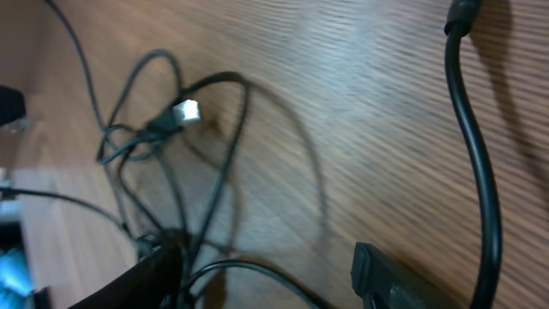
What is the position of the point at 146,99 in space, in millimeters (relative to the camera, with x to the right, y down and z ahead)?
(-104, -45, 231)

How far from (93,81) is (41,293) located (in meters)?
0.302

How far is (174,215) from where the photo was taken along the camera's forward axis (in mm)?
191

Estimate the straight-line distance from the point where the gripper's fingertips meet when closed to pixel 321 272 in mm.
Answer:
35

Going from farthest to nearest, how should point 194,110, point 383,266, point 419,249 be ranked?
1. point 194,110
2. point 419,249
3. point 383,266

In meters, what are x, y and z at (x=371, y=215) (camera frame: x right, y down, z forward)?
(0.038, 0.024, 0.107)

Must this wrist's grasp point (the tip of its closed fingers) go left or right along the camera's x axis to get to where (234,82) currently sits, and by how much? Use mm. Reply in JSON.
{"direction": "left", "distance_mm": 22}

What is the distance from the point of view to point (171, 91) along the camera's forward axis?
8.10 inches

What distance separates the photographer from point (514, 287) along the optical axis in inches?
3.11

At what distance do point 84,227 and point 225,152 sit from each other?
0.241 meters

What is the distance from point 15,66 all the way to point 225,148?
638 millimetres

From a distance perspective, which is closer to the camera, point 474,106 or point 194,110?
point 474,106

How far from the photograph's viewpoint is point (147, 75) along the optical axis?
0.764 feet

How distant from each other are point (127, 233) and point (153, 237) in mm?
46

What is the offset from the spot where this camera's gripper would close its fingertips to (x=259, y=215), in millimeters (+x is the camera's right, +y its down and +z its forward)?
(-6, -4, 47)

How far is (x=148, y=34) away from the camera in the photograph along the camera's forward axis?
0.238m

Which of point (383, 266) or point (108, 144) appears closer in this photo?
point (383, 266)

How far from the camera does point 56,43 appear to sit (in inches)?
17.52

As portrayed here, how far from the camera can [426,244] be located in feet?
0.308

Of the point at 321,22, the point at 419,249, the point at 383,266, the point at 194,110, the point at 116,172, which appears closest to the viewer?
the point at 383,266

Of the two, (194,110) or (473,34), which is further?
(194,110)

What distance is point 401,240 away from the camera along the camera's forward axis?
0.325 feet

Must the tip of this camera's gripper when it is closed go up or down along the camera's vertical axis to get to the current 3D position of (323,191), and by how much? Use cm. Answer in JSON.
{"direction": "up", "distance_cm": 1.8}

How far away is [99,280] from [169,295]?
24.3 cm

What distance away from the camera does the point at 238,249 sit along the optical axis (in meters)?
0.150

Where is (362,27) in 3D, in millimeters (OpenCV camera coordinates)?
(37, -52, 115)

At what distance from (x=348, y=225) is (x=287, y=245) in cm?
3.3
